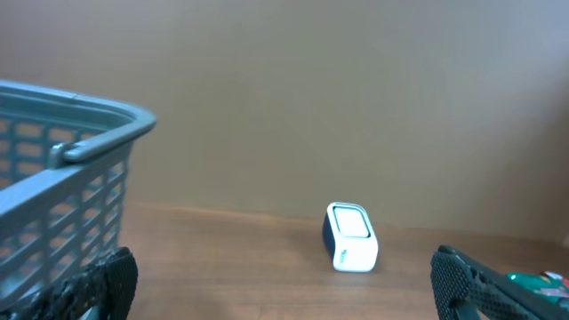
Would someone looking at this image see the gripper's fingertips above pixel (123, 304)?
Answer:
yes
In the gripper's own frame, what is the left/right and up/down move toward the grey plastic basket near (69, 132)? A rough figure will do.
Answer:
24 centimeters to the left; 4 centimeters down
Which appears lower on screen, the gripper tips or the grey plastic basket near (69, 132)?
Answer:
the gripper tips
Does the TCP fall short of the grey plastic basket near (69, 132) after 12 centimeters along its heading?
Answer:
yes
